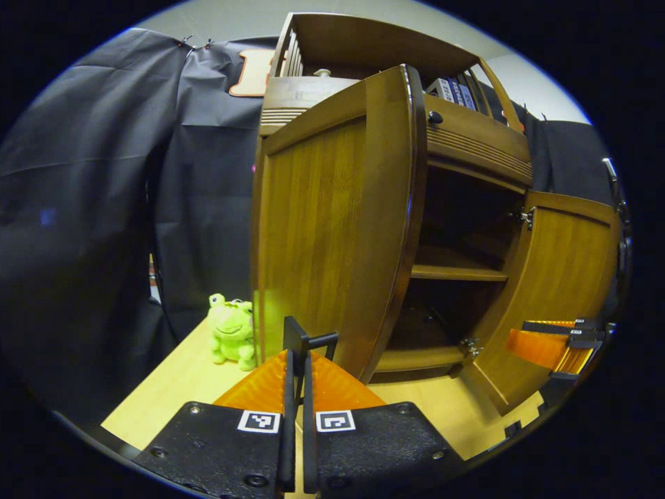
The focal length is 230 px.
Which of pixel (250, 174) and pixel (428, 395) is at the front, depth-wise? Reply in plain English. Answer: Pixel (428, 395), it seems.
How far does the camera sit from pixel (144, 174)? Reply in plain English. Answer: The camera is 387 mm from pixel (144, 174).
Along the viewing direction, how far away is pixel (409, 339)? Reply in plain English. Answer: The camera is 569 mm from pixel (409, 339).
